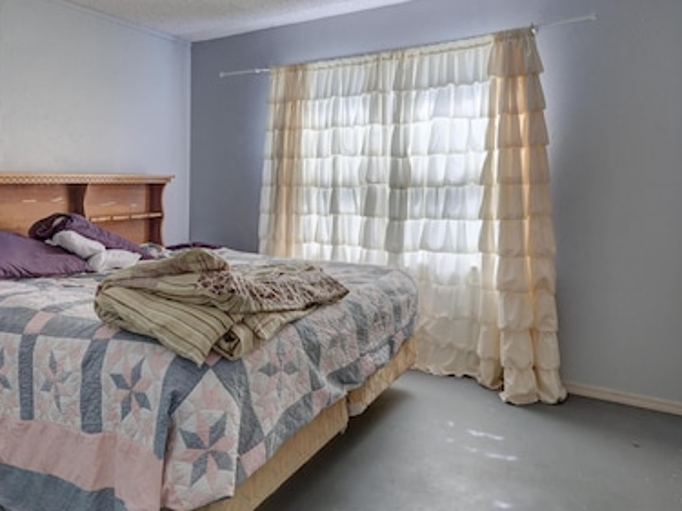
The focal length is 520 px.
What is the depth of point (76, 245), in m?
3.047
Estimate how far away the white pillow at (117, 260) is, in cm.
308.0
